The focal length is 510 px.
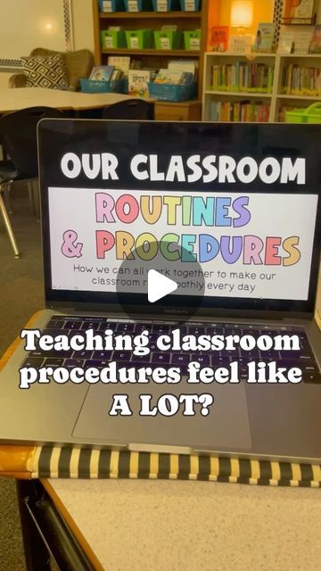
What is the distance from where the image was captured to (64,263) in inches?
29.7

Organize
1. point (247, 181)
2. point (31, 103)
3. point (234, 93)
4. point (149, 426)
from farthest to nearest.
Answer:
point (234, 93)
point (31, 103)
point (247, 181)
point (149, 426)

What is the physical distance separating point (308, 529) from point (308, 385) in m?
0.18

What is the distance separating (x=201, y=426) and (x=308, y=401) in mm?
129

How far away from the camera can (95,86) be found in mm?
4805

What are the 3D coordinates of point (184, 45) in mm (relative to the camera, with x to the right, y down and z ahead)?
(221, -2250, 4754)

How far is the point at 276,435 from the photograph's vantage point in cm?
52

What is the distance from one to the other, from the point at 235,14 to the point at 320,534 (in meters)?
4.77

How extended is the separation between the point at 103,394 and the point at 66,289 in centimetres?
23

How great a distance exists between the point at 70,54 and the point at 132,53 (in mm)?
764

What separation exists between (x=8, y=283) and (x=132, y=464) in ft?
6.91

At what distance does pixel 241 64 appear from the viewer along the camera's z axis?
4.34 metres

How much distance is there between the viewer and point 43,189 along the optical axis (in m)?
0.74

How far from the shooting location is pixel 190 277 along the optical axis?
0.76 metres

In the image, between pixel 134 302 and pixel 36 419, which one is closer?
pixel 36 419

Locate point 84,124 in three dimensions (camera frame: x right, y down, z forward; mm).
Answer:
(-108, -227, 717)

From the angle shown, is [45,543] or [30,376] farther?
[45,543]

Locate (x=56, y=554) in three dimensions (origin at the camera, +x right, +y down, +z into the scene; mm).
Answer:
(-138, 357, 674)

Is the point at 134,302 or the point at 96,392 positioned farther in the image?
the point at 134,302

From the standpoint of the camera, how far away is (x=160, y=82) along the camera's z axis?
4590mm

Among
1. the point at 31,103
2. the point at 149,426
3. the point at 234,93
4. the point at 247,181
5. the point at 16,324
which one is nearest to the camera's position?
the point at 149,426

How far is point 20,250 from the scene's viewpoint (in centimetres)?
285

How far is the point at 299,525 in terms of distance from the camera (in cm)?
46
